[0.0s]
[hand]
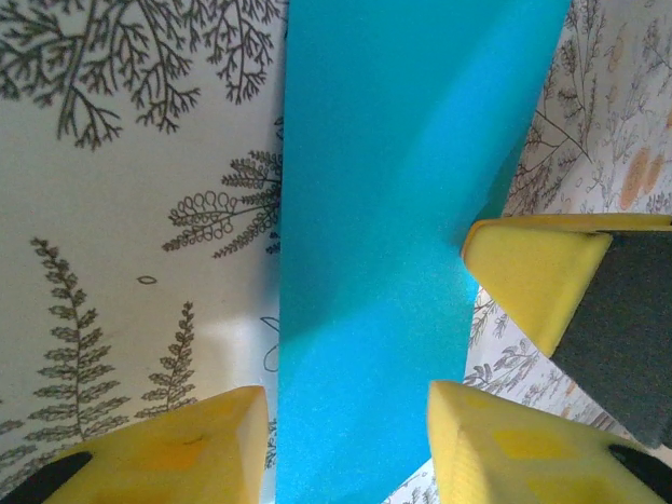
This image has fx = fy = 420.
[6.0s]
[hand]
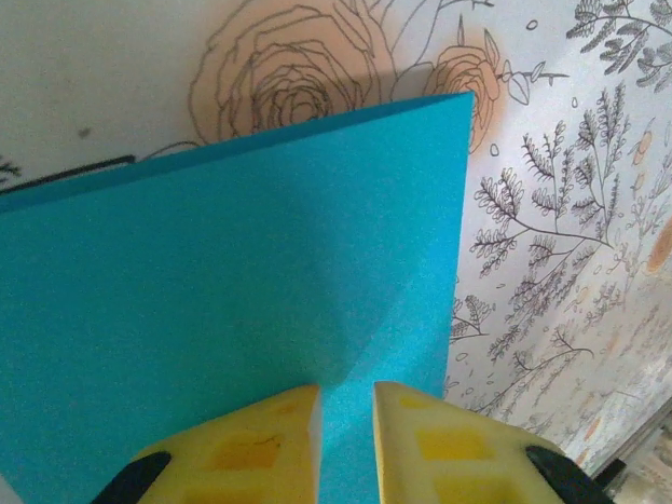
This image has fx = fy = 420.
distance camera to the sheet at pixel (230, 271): 2.7 inches.
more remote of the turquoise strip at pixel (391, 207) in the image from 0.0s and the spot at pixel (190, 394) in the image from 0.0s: The turquoise strip at pixel (391, 207) in the image from 0.0s.
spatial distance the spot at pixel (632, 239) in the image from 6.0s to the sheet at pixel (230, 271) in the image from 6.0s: 8.3 inches.
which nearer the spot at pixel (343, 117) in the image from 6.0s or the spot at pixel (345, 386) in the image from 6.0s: The spot at pixel (343, 117) in the image from 6.0s.
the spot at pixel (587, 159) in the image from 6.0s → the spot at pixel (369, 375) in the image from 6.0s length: 4.2 inches.
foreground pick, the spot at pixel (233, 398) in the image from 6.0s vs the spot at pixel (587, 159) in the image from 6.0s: The spot at pixel (233, 398) in the image from 6.0s.
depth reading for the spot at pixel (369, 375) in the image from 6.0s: 4.1 inches.
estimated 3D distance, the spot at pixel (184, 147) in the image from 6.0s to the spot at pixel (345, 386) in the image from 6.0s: 2.6 inches.
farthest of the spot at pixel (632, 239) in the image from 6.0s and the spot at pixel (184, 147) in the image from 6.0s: The spot at pixel (632, 239) in the image from 6.0s.
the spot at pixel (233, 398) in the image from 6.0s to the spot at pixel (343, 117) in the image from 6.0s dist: 2.2 inches.
